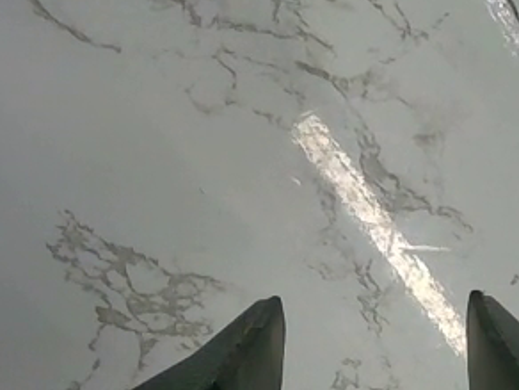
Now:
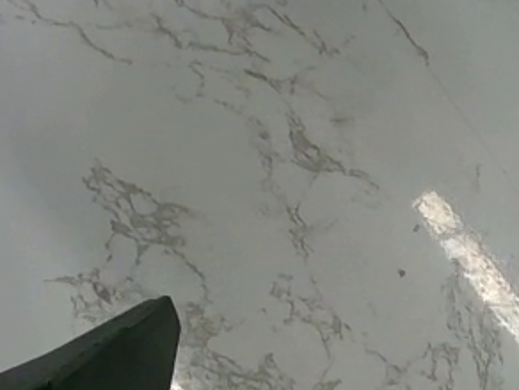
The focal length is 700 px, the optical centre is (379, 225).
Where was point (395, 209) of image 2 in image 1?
[491, 256]
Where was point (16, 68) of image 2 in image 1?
out of view
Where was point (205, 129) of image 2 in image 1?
[239, 155]
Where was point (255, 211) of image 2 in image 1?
[311, 274]
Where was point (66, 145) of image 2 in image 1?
[15, 190]
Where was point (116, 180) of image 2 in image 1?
[102, 244]
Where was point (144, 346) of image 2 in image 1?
on the gripper
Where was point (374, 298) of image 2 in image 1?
[461, 376]
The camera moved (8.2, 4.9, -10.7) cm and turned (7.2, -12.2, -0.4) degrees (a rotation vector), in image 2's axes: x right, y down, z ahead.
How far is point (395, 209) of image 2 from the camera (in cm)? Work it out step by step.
In image 1: (491, 256)
Lens distortion: small
With the camera's turn undone = (491, 256) rotated by (-7.2, 12.2, 0.4) degrees = (654, 351)
Shift in x = 654 - 395 = 259 px
Pixels from centre = 654 - 379 = 275 px
Depth = (focal length × move right - pixels from centre × move ahead) / shift = (700 × 8.2 - 275 × (-10.7)) / 259 = (5740 - (-2942.5)) / 259 = 8682.5 / 259 = 33.5 cm
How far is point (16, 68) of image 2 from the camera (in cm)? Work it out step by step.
In image 1: out of view, so can't triangulate
Estimated depth ≈ 29.6 cm
